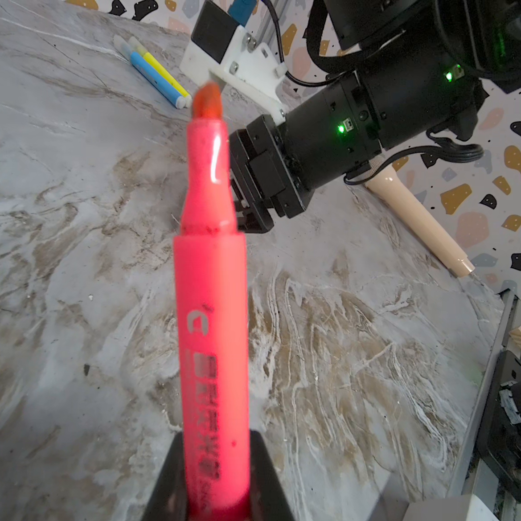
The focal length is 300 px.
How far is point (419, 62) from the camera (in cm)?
17.3
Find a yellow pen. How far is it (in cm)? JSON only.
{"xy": [162, 70], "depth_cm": 41.3}
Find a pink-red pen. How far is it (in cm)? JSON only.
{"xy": [211, 301], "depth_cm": 5.8}
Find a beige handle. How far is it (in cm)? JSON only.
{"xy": [416, 217], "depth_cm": 48.8}
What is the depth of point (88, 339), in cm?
19.3
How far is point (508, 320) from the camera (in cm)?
48.0
